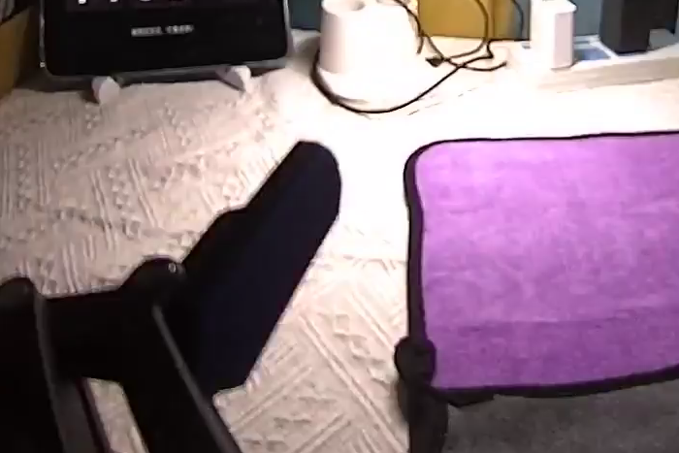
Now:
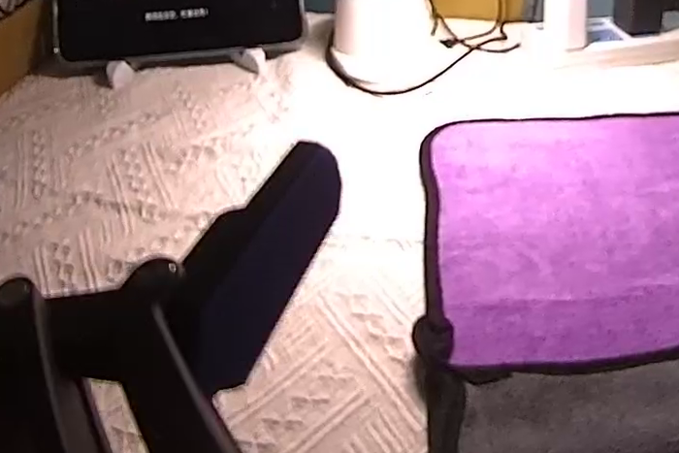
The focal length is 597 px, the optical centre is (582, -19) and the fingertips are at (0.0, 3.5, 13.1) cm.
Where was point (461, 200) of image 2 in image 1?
[445, 220]
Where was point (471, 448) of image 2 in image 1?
out of view
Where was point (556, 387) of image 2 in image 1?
[540, 410]
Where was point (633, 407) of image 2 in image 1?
[618, 431]
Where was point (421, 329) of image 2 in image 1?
[403, 351]
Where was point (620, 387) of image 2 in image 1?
[604, 410]
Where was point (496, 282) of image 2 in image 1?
[480, 304]
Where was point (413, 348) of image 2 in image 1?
[395, 370]
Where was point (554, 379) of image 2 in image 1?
[537, 402]
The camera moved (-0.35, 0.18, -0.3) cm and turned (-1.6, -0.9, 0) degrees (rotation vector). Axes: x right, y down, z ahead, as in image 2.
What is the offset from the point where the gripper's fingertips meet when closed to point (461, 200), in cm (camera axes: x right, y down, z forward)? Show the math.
In image 1: (445, 220)
Lens distortion: too large to triangulate
Estimated depth ≈ 35.1 cm
Right of the camera ≈ -7.6 cm
Down from the camera ≈ 13.7 cm
Offset = (right, down, depth) - fingertips = (-7.6, 13.7, 35.1) - (0.0, 3.5, 13.1) = (-7.6, 10.2, 22.0) cm
If I closed now, would that point be between the fingertips? no
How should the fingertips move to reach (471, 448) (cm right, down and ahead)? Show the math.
In image 1: out of view, so can't triangulate
Estimated depth ≈ 17.3 cm
Right of the camera ≈ -4.2 cm
Down from the camera ≈ 17.9 cm
Offset = (right, down, depth) - fingertips = (-4.2, 17.9, 17.3) - (0.0, 3.5, 13.1) = (-4.2, 14.4, 4.2) cm
If I closed now, would that point be between the fingertips? no
